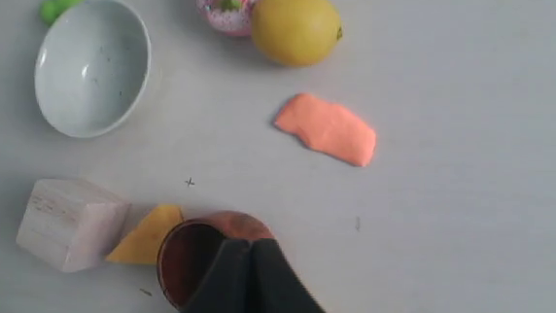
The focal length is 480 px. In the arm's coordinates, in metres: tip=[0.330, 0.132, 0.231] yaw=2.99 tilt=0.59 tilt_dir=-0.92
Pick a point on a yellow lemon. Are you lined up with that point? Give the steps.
Yellow lemon: pixel (296, 21)
Going straight down, the gripper lands at: (393, 204)
Offset right in the image ≈ -0.061 m
Offset up in the image ≈ 0.128 m
Image right, in the arm's axes = (cos(yaw), sin(yaw)) = (cos(2.99), sin(2.99)) = (-0.989, 0.151)
Image up, in the arm's axes = (-sin(yaw), cos(yaw)) = (-0.151, -0.989)
Move = offset right · image right + offset up · image up = -0.061 · (-0.989, 0.151) + 0.128 · (-0.151, -0.989) = (0.041, -0.136) m
Target = tip + move = (0.330, 0.132) + (0.041, -0.136) = (0.371, -0.004) m
Length of the move = √(0.041² + (-0.136)²) = 0.142 m
Lined up (within 0.02 m)? 0.142 ≥ 0.02, so no
